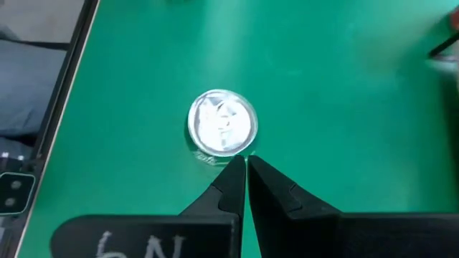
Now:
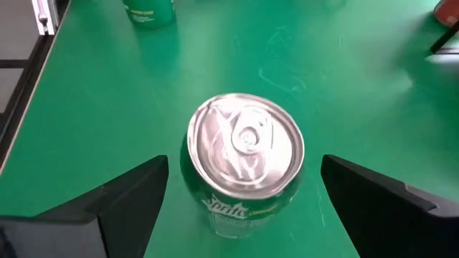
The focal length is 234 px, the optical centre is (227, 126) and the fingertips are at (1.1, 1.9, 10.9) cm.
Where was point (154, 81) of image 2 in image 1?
[180, 52]
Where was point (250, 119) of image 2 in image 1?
[227, 109]
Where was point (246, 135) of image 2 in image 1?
[222, 119]
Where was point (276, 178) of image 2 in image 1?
[235, 147]
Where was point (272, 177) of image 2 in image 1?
[232, 145]
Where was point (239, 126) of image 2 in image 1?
[219, 112]
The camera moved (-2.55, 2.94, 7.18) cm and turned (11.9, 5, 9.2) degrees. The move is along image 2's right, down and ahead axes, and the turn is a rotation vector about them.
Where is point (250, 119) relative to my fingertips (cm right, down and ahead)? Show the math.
Same point in image 1: (227, 109)
Lens distortion: small
Corrected for the turn = (227, 109) rotated by (-11.9, -5, -9.2) degrees = (208, 160)
Disparity in x = 208 - 250 = -42 px
Pixels from centre = 208 - 227 = -19 px
Depth = (focal length · move right - pixels from centre · move ahead) / disparity = (234 · (-2.55) - (-19) · 7.18) / (-42) = (-596.7 - (-136.42)) / (-42) = -460.28 / (-42) = 11.0 cm
Right of the camera = (x - centre x) · depth / focal length = (250 - 227) · 11.0 / 234 = 1.1 cm
Down from the camera = (y - centre y) · depth / focal length = (119 - 126) · 11.0 / 234 = -0.3 cm
Offset = (right, down, depth) - fingertips = (1.1, -0.3, 11.0) - (1.1, 1.9, 10.9) = (0.0, -2.2, 0.1) cm
Would the fingertips close on that exact spot? no
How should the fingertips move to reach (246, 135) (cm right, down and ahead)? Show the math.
Same point in image 1: (222, 119)
Lens distortion: small
Corrected for the turn = (222, 119) rotated by (-11.9, -5, -9.2) degrees = (204, 171)
Disparity in x = 204 - 246 = -42 px
Pixels from centre = 204 - 227 = -23 px
Depth = (focal length · move right - pixels from centre · move ahead) / disparity = (234 · (-2.55) - (-23) · 7.18) / (-42) = (-596.7 - (-165.14)) / (-42) = -431.56 / (-42) = 10.3 cm
Right of the camera = (x - centre x) · depth / focal length = (246 - 227) · 10.3 / 234 = 0.8 cm
Down from the camera = (y - centre y) · depth / focal length = (135 - 126) · 10.3 / 234 = 0.4 cm
Offset = (right, down, depth) - fingertips = (0.8, 0.4, 10.3) - (1.1, 1.9, 10.9) = (-0.3, -1.5, -0.6) cm
Would the fingertips close on that exact spot? maybe
